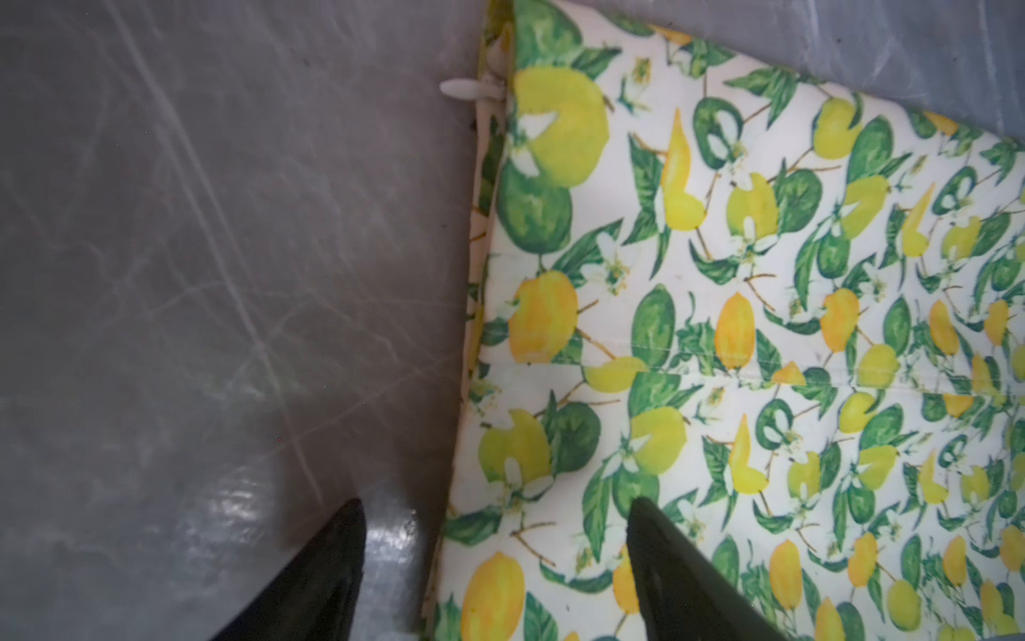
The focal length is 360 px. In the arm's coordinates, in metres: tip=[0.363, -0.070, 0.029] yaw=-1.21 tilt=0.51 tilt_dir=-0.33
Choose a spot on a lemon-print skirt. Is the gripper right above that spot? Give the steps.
Lemon-print skirt: pixel (745, 326)
Going straight down, the gripper lands at: (500, 514)
Gap right in the picture ≈ 0.088 m
Gap up in the picture ≈ 0.044 m
Picture right, in the arm's axes = (cos(yaw), sin(yaw)) = (cos(-1.21), sin(-1.21)) = (0.353, -0.936)
Picture up, in the arm's axes = (-sin(yaw), cos(yaw)) = (0.936, 0.353)
Move = gap right · picture right + gap up · picture up = 0.088 · (0.353, -0.936) + 0.044 · (0.936, 0.353) = (0.072, -0.067) m
Goal = tip + move = (0.363, -0.070) + (0.072, -0.067) = (0.435, -0.137) m
Distance to move = √(0.072² + (-0.067)²) = 0.098 m
Lined up (within 0.02 m)? 0.098 ≥ 0.02, so no
